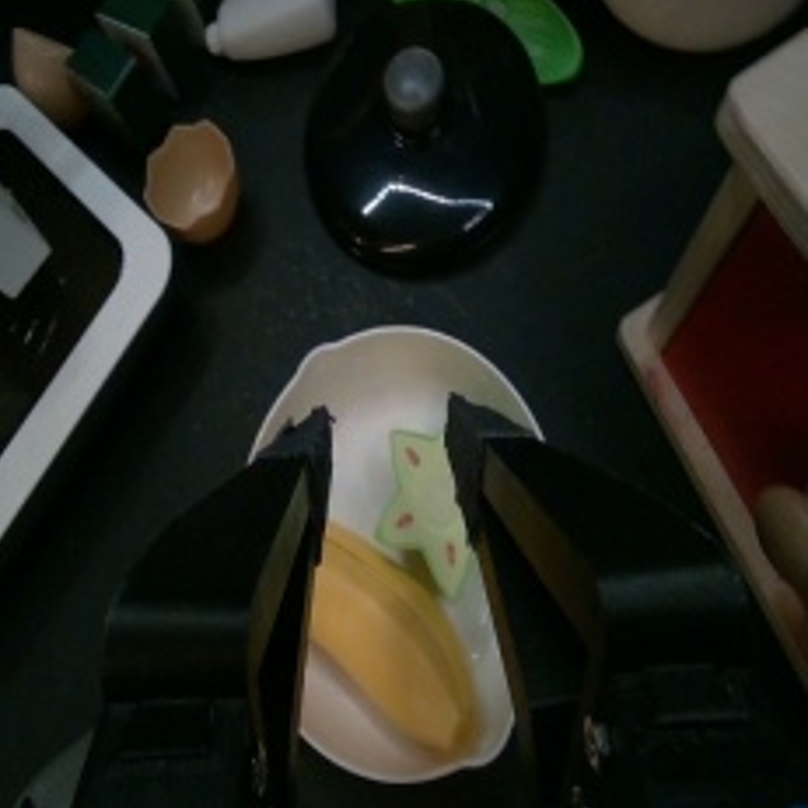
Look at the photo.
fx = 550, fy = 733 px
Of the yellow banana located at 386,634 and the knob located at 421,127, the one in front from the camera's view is the yellow banana.
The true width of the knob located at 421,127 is 2.5 centimeters.
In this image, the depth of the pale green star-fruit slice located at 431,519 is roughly 19.4 centimeters.
